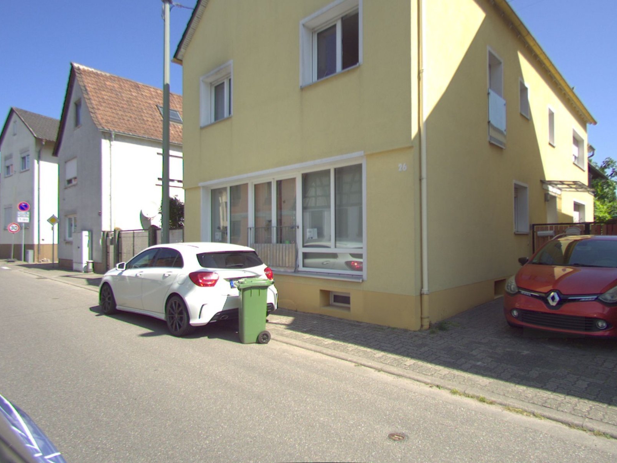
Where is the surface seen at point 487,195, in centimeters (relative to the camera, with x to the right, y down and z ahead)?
(381, -73, 799)

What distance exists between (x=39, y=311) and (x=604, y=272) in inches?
398

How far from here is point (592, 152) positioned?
58.0 feet

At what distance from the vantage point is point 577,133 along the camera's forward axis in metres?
15.8

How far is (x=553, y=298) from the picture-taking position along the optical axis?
5112 millimetres

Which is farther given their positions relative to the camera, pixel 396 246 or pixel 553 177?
pixel 553 177

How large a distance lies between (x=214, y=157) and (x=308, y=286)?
446 centimetres

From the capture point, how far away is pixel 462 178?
23.4 feet

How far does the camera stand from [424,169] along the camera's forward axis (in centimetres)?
600

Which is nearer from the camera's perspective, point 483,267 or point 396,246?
point 396,246

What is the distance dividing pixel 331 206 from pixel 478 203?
3.01 m

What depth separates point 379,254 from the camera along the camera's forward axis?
6.40m

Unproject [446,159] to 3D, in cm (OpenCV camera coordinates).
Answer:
(244, -122, 668)

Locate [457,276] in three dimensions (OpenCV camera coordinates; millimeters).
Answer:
(2705, 795, 6875)

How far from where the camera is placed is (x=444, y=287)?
21.3 feet

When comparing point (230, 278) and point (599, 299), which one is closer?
point (599, 299)

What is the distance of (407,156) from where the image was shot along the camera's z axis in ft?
19.9

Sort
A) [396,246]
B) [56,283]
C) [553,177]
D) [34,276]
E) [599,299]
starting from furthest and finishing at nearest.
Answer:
[34,276]
[56,283]
[553,177]
[396,246]
[599,299]

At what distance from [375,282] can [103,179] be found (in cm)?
1431

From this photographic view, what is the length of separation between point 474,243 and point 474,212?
61 cm

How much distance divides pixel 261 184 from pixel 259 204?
475mm

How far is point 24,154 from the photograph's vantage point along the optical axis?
88.3 ft

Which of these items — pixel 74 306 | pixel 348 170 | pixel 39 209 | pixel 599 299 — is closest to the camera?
pixel 599 299
